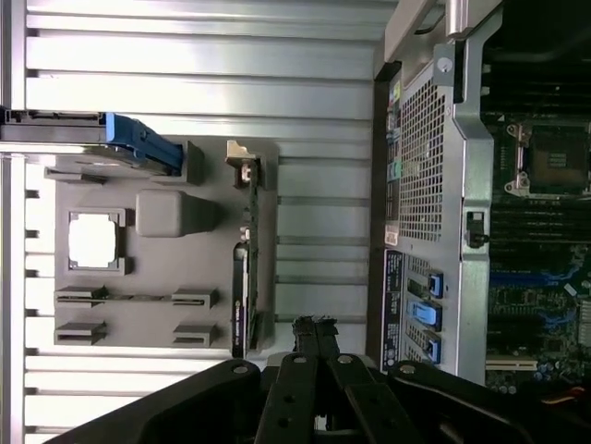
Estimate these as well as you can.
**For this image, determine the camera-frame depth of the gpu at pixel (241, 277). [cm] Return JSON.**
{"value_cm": 28.6}

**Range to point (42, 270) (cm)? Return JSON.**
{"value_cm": 36.6}

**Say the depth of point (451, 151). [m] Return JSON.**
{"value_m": 0.212}

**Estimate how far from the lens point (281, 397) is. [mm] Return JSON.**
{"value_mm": 85}

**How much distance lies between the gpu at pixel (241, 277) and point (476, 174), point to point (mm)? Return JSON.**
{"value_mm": 180}

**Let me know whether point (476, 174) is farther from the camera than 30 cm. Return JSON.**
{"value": false}

